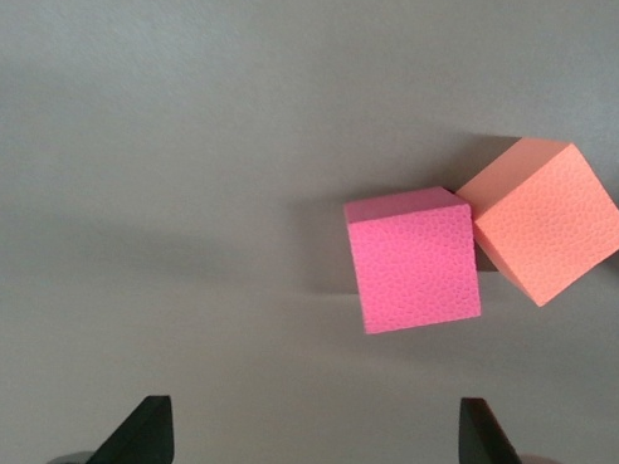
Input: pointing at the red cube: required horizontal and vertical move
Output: 0.044 m right; 0.045 m up
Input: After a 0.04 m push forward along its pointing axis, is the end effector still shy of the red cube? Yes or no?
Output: yes
